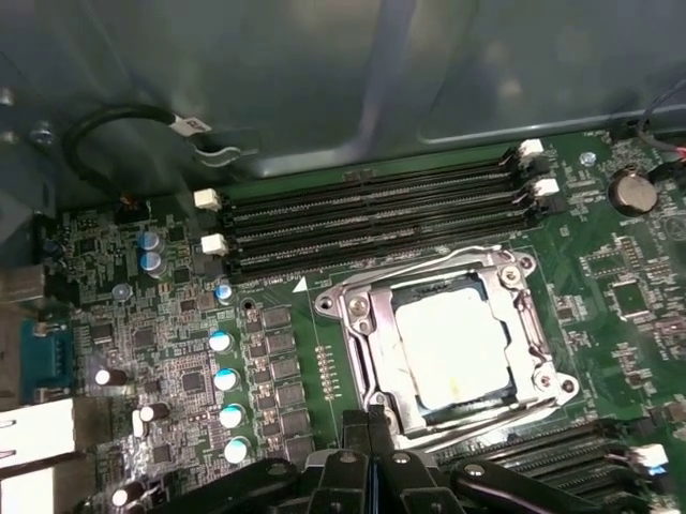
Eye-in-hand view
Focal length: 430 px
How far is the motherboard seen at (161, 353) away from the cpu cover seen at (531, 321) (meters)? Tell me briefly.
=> Approximately 0.155 metres.
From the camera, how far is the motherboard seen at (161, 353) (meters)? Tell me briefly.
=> It's 0.170 metres away.
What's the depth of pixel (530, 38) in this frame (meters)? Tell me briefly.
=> 0.146 metres.
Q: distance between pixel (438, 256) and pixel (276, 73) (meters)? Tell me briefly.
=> Somewhere around 0.102 metres.
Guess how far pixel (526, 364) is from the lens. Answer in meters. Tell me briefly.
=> I'd estimate 0.176 metres.
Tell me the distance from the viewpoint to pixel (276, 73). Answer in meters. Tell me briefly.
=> Somewhere near 0.140 metres.
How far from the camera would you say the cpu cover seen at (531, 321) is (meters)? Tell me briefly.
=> It's 0.182 metres away.
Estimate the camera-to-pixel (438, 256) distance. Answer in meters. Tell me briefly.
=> I'd estimate 0.191 metres.
